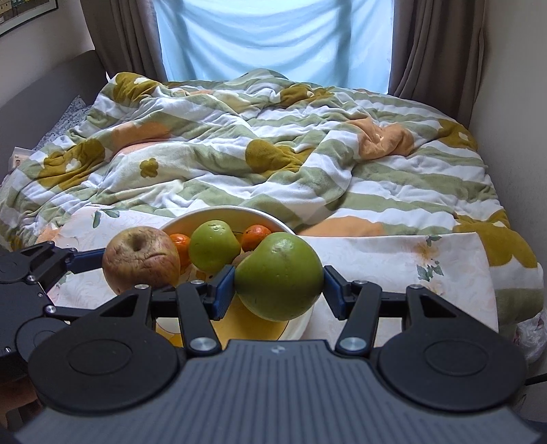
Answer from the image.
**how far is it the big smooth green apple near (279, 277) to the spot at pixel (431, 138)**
84.3cm

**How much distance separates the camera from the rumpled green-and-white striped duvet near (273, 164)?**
62.7cm

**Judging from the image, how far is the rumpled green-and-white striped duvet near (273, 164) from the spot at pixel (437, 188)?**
43.6cm

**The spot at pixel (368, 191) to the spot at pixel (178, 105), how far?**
66.0cm

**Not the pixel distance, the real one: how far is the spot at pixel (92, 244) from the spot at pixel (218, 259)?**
22.4cm

